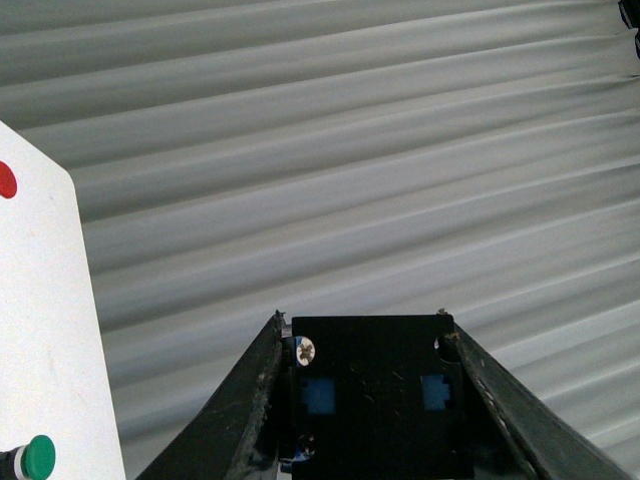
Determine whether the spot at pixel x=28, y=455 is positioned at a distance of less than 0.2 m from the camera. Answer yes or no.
no
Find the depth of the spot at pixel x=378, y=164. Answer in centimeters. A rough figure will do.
It's about 105 cm away.
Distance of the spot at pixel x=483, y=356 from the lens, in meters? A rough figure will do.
About 0.08 m.
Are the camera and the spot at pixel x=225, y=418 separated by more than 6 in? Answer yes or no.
no
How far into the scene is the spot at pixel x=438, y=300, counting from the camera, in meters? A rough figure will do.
It's roughly 1.02 m from the lens.
